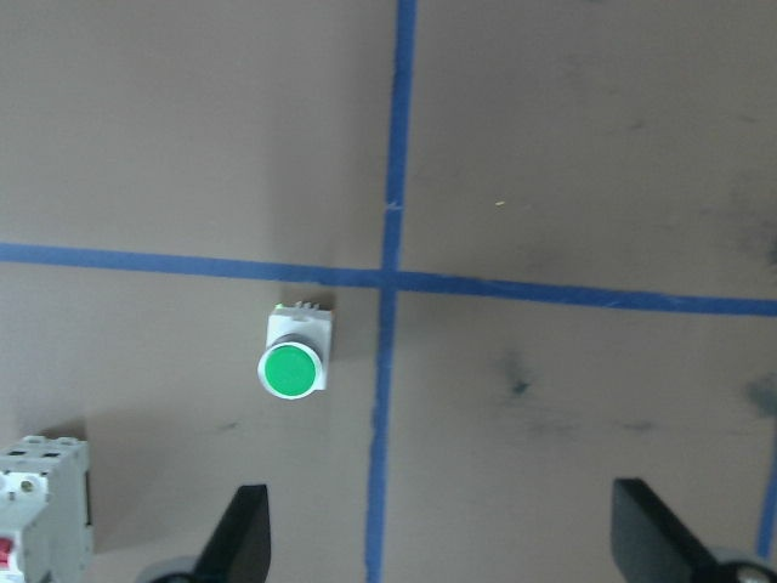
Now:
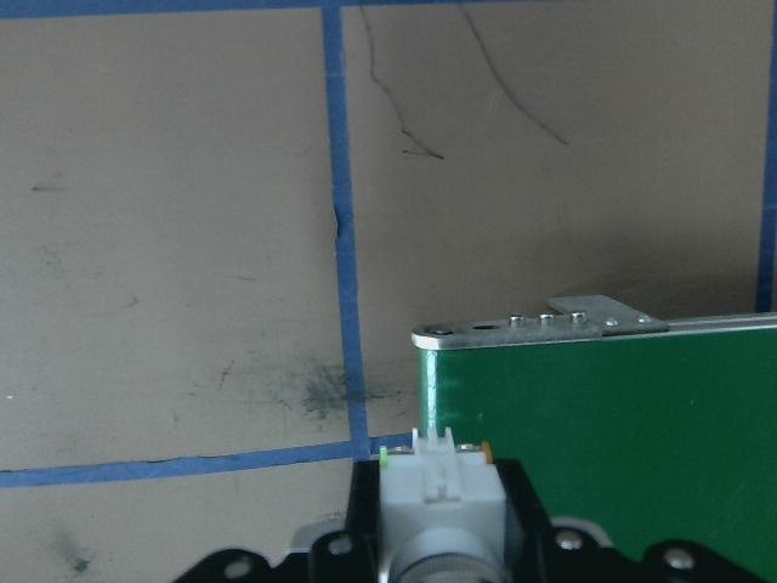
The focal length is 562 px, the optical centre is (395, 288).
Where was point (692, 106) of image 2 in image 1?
out of view
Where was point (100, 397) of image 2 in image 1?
[583, 218]
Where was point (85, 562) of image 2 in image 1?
[525, 385]
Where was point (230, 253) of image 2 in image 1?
[739, 91]
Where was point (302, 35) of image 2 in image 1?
out of view
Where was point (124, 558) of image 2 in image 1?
[561, 386]
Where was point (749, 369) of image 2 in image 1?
out of view
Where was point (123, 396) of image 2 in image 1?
[605, 220]
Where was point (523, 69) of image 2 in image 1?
out of view
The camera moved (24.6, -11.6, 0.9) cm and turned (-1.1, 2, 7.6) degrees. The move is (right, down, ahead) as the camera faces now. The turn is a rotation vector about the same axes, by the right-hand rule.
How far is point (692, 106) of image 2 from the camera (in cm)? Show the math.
Match in image 1: out of view, so can't triangulate
Depth by eye ≈ 30.4 cm
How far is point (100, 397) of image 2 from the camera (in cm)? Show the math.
Match in image 1: (583, 218)
Lens distortion: small
With the camera's turn undone = (583, 218) rotated by (1.1, -2, -7.6) degrees = (551, 185)
Disparity in x = 551 - 100 = 451 px
Pixels from centre = 551 - 395 = 156 px
Depth = (focal length × move right - pixels from centre × move ahead) / disparity = (562 × 24.6 - 156 × 0.9) / 451 = (13825.2 - 140.4) / 451 = 13684.8 / 451 = 30.3 cm
